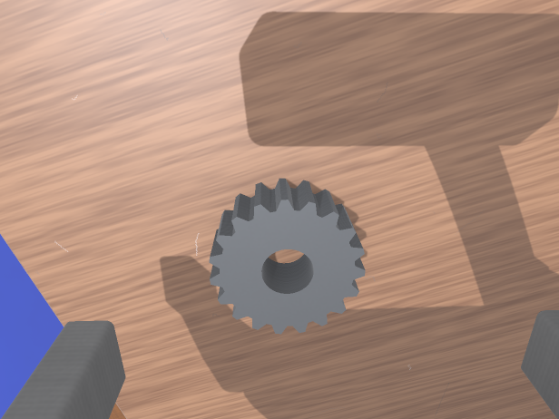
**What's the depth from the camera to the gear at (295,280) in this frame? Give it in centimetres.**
approx. 11.3 centimetres

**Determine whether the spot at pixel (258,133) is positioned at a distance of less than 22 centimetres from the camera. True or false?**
true

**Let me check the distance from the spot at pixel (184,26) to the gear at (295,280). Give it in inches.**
approx. 2.8 inches

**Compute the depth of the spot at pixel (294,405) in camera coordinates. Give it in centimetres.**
approx. 14.6 centimetres

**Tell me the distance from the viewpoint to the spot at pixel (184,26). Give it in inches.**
approx. 3.7 inches

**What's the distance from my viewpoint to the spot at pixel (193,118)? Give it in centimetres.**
approx. 10.4 centimetres

